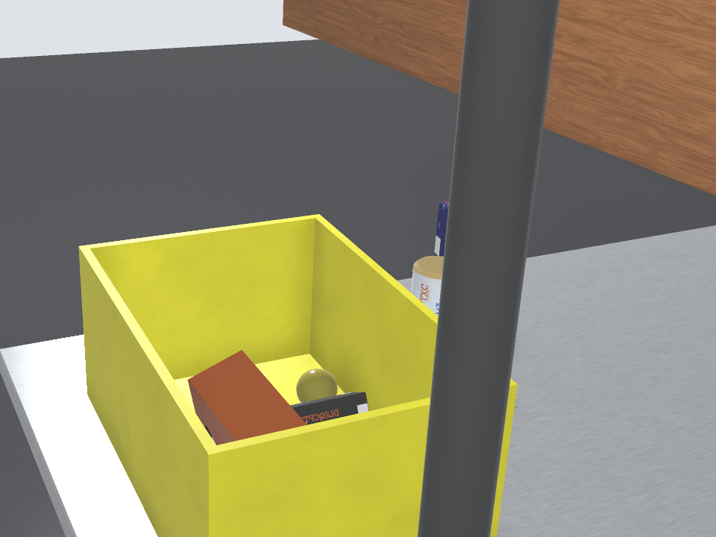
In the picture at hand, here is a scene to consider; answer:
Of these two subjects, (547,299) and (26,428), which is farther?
(547,299)

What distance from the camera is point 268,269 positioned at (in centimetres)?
115.5

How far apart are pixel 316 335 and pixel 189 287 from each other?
0.530 ft

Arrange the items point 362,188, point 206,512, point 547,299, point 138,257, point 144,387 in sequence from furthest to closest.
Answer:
point 362,188 → point 547,299 → point 138,257 → point 144,387 → point 206,512

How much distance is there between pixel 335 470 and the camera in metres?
0.811

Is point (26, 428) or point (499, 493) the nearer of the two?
point (499, 493)

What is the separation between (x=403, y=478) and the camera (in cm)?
84.7

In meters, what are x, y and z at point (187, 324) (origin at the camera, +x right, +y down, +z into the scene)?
(-0.180, 0.059, 1.137)

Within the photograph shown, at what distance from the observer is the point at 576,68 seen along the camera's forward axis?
4515mm

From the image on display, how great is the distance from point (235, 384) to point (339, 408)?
120 mm

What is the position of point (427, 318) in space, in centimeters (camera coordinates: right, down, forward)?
(6.2, 4.5, 96.3)

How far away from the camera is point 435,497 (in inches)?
23.91

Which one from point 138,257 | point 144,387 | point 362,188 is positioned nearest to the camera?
point 144,387

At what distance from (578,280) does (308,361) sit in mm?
440

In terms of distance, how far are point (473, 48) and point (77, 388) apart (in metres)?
0.760

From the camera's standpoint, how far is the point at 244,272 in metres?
1.143

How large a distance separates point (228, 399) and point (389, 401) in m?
0.217

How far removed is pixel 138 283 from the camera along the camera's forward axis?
1.091m

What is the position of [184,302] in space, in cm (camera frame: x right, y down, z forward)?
(-18.1, 3.5, 112.5)

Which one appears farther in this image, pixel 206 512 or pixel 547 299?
pixel 547 299

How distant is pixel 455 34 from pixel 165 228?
2.168 meters

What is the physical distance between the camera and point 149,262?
108.7cm

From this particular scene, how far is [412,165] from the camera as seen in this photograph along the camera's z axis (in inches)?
165.10
